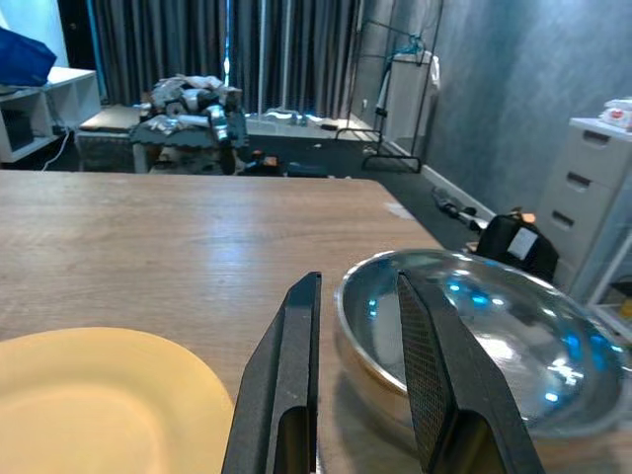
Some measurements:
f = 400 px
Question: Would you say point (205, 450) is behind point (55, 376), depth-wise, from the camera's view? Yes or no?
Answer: No

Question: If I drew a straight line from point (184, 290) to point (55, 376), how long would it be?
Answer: ~12.2 cm

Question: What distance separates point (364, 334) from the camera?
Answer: I'd estimate 25.1 cm.

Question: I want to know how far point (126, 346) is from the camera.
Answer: It's roughly 26.4 cm from the lens.

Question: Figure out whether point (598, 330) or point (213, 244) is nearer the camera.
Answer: Point (598, 330) is nearer.

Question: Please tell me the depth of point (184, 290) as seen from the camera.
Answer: Roughly 35.2 cm.

